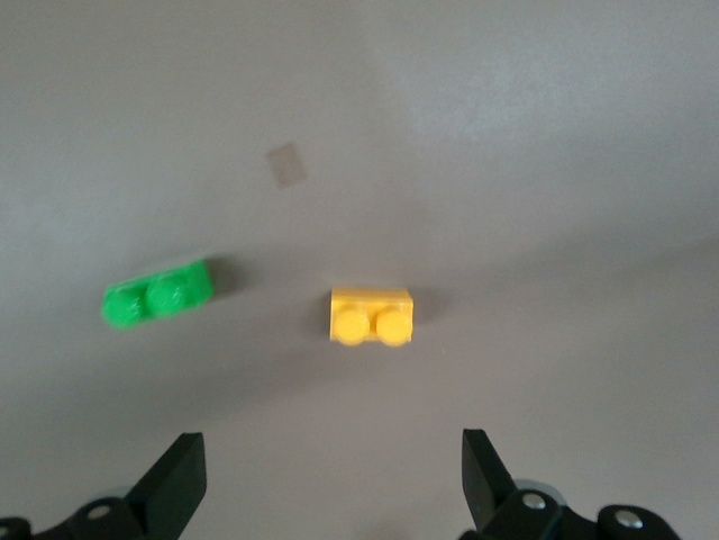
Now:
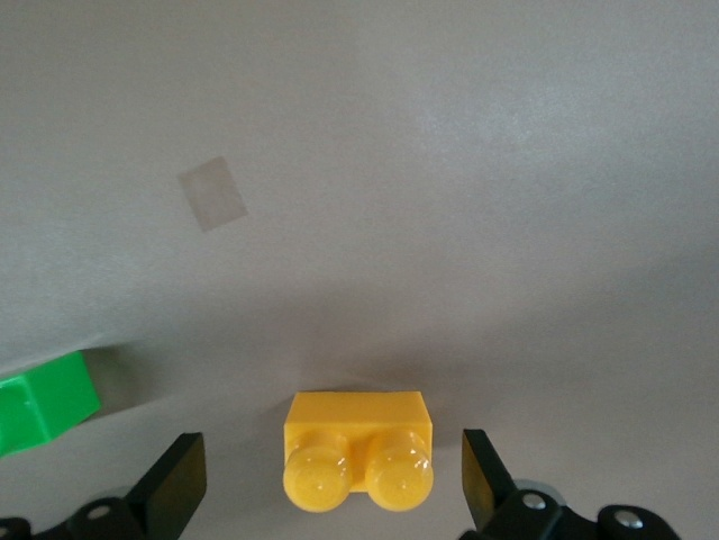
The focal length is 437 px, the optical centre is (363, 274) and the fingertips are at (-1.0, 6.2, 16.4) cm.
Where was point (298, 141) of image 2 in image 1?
[339, 132]
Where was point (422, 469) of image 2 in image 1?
[406, 323]
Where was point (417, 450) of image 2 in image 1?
[404, 315]
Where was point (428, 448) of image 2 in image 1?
[410, 315]
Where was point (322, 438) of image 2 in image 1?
[352, 307]
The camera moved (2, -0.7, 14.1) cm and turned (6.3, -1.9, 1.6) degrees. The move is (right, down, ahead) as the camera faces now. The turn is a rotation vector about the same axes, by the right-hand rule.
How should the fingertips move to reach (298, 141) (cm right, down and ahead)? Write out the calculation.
Match in image 1: (339, 132)
Lens distortion: small
Without the rotation = (339, 132) rotated by (-6.3, 1.9, -1.6) degrees = (351, 184)
Parallax in x = 351 - 298 = 53 px
Pixels from centre = 351 - 363 = -12 px
Depth = (focal length × move right - pixels from centre × move ahead) / parallax = (437 × 2 - (-12) × 14.1) / 53 = (874 - (-169.2)) / 53 = 1043.2 / 53 = 19.7 cm
Right of the camera = (x - centre x) × depth / focal length = (298 - 363) × 19.7 / 437 = -2.9 cm
Down from the camera = (y - centre y) × depth / focal length = (141 - 274) × 19.7 / 437 = -6.0 cm
Offset = (right, down, depth) - fingertips = (-2.9, -6.0, 19.7) - (-1.0, 6.2, 16.4) = (-1.9, -12.2, 3.3) cm
Would closing now pinch that exact spot? no
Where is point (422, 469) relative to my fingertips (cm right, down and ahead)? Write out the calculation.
Match in image 1: (406, 323)
Lens distortion: small
Without the rotation = (406, 323) rotated by (-6.3, 1.9, -1.6) degrees = (424, 371)
Parallax in y = 371 - 469 = -98 px
Pixels from centre = 371 - 274 = 97 px
Depth = (focal length × move down - pixels from centre × move ahead) / parallax = (437 × (-0.7) - 97 × 14.1) / (-98) = (-305.9 - 1367.7) / (-98) = -1673.6 / (-98) = 17.1 cm
Right of the camera = (x - centre x) × depth / focal length = (422 - 363) × 17.1 / 437 = 2.3 cm
Down from the camera = (y - centre y) × depth / focal length = (469 - 274) × 17.1 / 437 = 7.6 cm
Offset = (right, down, depth) - fingertips = (2.3, 7.6, 17.1) - (-1.0, 6.2, 16.4) = (3.3, 1.4, 0.7) cm
Would closing now pinch that exact spot? maybe
